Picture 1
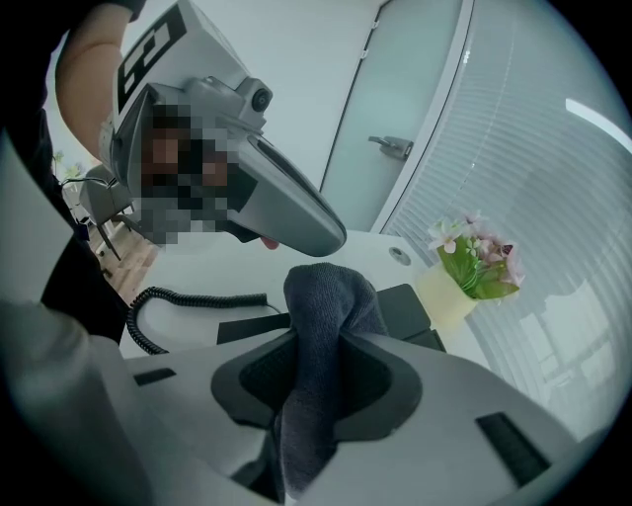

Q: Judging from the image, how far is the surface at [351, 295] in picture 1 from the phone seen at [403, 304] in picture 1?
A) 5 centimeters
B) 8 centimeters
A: A
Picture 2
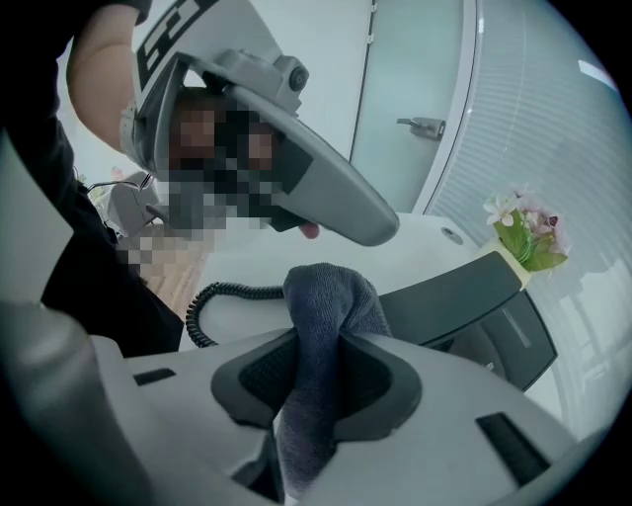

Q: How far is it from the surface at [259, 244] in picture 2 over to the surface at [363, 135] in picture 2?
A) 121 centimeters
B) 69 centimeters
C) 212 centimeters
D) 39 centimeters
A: A
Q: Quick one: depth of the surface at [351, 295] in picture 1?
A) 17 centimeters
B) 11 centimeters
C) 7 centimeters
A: B
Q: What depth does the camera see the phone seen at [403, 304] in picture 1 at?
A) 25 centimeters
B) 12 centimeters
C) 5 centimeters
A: B
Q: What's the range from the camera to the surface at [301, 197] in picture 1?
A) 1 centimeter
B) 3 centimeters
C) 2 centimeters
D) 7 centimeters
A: D
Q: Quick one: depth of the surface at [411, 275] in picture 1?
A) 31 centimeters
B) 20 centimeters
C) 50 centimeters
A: A
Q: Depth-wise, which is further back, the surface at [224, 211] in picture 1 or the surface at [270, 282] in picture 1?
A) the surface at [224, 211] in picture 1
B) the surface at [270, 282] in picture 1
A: B
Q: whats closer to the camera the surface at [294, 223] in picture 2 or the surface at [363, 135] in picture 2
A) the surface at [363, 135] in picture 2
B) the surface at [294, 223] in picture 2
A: B
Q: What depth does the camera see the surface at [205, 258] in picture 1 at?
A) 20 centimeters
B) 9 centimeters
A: A
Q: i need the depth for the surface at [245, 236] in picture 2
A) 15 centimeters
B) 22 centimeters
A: B
